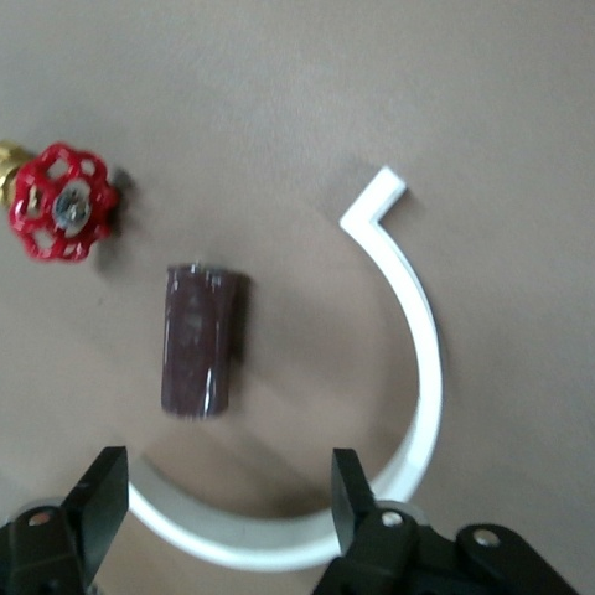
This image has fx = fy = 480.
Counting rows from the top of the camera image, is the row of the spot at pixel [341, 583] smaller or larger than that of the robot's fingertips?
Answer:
larger
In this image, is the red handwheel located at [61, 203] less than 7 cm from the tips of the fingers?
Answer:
no
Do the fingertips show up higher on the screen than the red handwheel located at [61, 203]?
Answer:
no
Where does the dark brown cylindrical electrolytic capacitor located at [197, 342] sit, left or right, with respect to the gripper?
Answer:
left
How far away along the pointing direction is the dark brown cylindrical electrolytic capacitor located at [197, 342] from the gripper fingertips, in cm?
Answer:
3.7 cm
